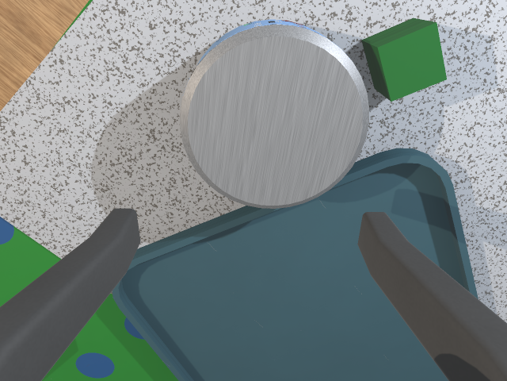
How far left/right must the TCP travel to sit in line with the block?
6.7 cm to the right
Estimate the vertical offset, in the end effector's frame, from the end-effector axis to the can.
2.4 cm up
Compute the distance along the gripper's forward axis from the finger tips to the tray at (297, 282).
8.6 cm
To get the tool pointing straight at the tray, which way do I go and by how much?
3.0 cm to the right and 9.9 cm down
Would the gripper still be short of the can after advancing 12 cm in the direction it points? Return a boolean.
False
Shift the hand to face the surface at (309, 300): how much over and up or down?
3.9 cm to the right and 11.4 cm down
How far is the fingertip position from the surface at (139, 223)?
12.2 cm
